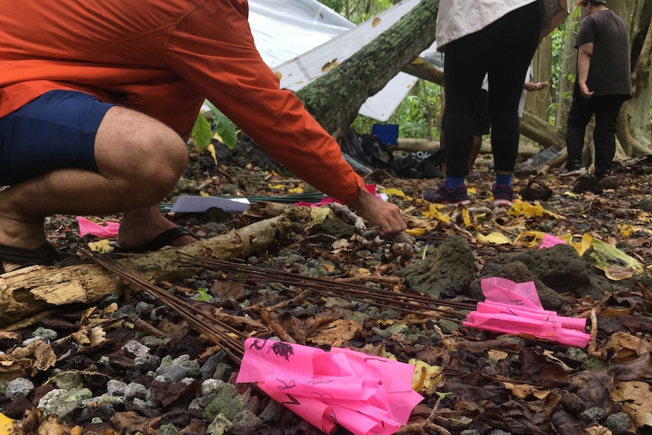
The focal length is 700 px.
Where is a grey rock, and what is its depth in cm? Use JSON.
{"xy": [442, 268], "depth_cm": 136.6}
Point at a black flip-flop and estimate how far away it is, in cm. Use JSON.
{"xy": [159, 240], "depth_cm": 149.8}
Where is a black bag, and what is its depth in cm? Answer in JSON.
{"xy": [420, 165], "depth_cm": 395.4}
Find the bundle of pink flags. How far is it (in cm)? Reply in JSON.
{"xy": [523, 313], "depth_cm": 114.0}
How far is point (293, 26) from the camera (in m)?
4.519
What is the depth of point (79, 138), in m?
1.202
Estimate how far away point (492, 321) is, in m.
1.141
